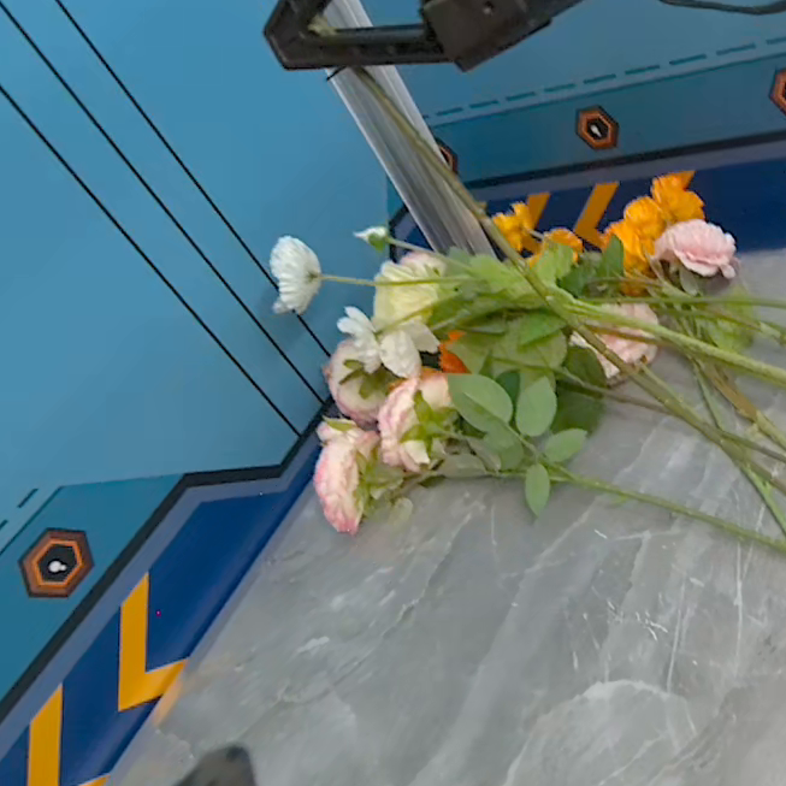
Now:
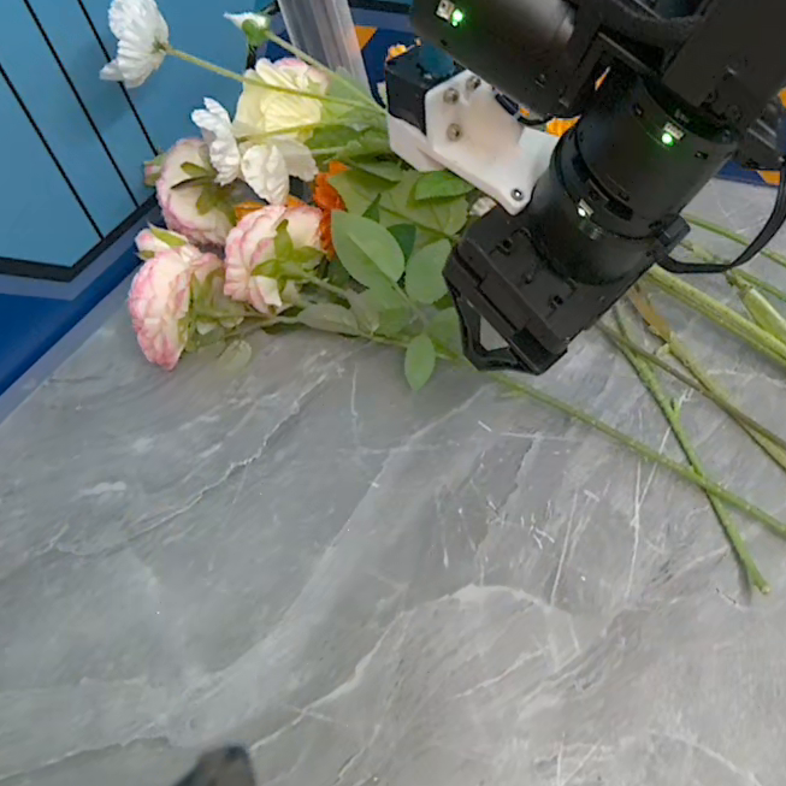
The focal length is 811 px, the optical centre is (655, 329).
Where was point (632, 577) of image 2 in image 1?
[739, 654]
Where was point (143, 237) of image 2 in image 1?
[323, 429]
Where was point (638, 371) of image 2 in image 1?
[732, 455]
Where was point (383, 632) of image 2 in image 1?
[528, 736]
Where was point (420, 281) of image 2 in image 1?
[527, 416]
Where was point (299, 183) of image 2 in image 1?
[428, 356]
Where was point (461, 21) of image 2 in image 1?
moved
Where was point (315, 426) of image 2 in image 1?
[466, 561]
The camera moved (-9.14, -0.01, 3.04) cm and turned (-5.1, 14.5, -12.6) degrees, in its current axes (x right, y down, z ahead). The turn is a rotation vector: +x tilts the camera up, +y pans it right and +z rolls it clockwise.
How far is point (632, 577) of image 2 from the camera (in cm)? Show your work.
Match in image 1: (739, 654)
Lens distortion: small, but non-square pixels can throw off triangulation
Depth by eye ~ 43.4 cm
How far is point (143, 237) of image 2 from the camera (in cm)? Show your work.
Match in image 1: (323, 429)
Lens distortion: small
Corrected for the turn = (323, 429) rotated by (5.1, -14.5, 12.6) degrees = (44, 255)
Shift in x = 44 - 143 = -99 px
Pixels from centre = 44 - 655 = -611 px
Depth = (focal length * move right - pixels from centre * move ahead) / shift = (811 * (-9.14) - (-611) * 3.04) / (-99) = (-7412.54 - (-1857.44)) / (-99) = -5555.1 / (-99) = 56.1 cm
